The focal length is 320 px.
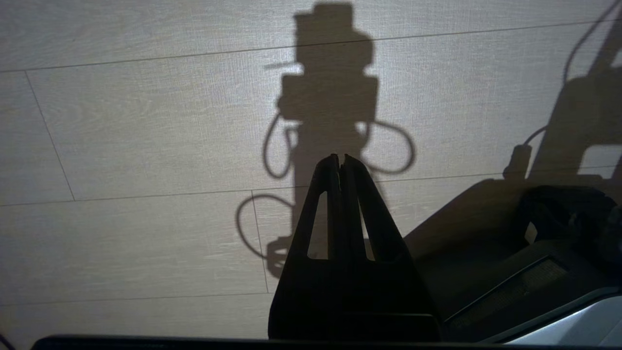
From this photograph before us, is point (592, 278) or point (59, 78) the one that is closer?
point (592, 278)

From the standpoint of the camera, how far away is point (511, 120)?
441 mm

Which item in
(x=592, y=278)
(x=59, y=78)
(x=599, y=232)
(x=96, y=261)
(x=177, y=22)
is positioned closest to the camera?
(x=592, y=278)

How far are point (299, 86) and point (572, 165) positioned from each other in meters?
0.416

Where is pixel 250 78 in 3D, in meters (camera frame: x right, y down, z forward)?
(-0.082, -0.134, 0.428)

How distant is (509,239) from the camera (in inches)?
19.78

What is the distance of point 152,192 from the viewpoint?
0.491 meters

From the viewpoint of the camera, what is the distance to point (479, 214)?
494mm

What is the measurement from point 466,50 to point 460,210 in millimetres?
233

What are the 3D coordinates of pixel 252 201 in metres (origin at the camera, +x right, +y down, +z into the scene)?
(-0.092, 0.036, 0.492)

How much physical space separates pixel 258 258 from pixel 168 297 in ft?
0.617

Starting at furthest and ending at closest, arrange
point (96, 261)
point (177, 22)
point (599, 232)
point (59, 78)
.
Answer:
point (96, 261), point (59, 78), point (177, 22), point (599, 232)

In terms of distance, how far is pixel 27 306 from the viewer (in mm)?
581

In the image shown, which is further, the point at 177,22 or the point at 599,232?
the point at 177,22

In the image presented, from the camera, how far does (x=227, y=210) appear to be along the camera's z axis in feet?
1.637

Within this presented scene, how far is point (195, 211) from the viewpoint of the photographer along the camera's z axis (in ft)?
1.644

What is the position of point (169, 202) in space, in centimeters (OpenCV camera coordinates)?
(-22.3, 4.0, 49.7)

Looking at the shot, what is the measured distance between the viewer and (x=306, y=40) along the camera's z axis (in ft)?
1.343

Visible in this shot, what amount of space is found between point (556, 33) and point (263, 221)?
47.5cm

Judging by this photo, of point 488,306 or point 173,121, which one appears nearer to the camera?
point 488,306

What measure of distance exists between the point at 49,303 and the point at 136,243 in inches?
9.19

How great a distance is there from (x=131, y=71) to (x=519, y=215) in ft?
1.957

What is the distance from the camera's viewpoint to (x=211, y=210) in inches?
19.67
